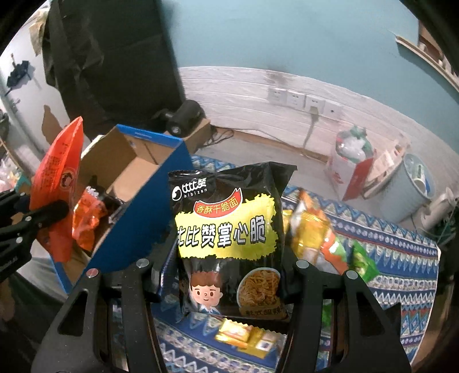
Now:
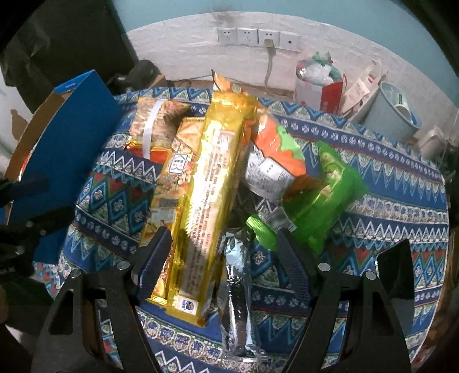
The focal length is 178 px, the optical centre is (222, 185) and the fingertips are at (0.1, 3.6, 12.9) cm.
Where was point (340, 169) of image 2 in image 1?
[365, 266]
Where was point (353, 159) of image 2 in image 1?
[373, 250]
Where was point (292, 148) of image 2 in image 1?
[342, 253]
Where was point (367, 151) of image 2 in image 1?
[383, 243]
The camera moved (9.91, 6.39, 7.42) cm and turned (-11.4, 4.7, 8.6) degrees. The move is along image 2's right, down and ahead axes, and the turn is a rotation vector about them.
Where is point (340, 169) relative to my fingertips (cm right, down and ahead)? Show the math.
Match in image 1: (365, 266)
Lens distortion: too large to triangulate
Depth ≈ 13.6 cm
Right of the camera ≈ 10.9 cm
Down from the camera ≈ -1.5 cm
Offset = (right, down, depth) − fingertips = (10.9, -1.5, 13.6) − (0.1, 3.6, 12.9) = (10.8, -5.1, 0.7) cm
Between the fingers? no
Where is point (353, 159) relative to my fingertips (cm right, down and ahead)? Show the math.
Match in image 1: (373, 250)
Lens distortion: too large to triangulate
Depth ≈ 18.5 cm
Right of the camera ≈ 17.4 cm
Down from the camera ≈ -3.4 cm
Offset = (right, down, depth) − fingertips = (17.4, -3.4, 18.5) − (0.1, 3.6, 12.9) = (17.3, -7.0, 5.6) cm
Between the fingers? no
